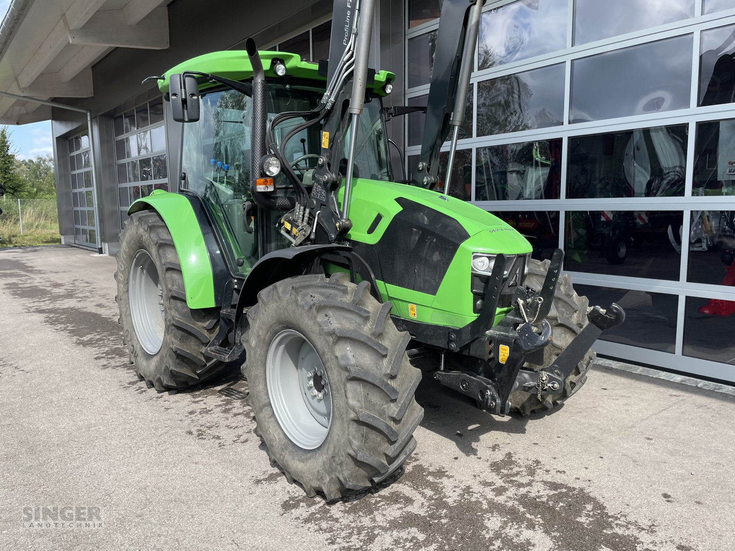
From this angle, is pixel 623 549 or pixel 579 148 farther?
pixel 579 148

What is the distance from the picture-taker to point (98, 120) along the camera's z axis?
598 inches

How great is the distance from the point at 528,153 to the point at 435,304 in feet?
11.2

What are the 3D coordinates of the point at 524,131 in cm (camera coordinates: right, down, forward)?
(162, -148, 577)

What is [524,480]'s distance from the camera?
9.78 feet

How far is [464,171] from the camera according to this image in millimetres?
6473

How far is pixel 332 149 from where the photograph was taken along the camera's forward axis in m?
3.24

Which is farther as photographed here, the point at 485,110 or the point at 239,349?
the point at 485,110

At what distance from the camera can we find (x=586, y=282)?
5430 millimetres

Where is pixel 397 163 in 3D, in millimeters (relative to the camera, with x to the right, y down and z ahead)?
(227, -846, 4219)

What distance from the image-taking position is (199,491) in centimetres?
289

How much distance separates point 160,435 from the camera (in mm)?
3561

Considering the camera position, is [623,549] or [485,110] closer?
[623,549]

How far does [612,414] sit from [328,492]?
2264 mm

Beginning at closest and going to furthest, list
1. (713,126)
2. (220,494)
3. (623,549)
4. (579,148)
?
(623,549)
(220,494)
(713,126)
(579,148)

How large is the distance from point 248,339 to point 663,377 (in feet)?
11.7

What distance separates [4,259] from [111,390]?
1282 centimetres

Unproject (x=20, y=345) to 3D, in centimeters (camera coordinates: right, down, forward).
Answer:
(-361, 73, 583)

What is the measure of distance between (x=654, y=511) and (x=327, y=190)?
2357 mm

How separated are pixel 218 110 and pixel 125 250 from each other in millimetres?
1504

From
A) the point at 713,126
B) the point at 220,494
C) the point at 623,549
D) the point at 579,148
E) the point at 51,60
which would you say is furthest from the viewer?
the point at 51,60

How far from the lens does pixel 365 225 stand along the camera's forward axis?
320 centimetres

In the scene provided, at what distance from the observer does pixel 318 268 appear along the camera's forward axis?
3422 mm
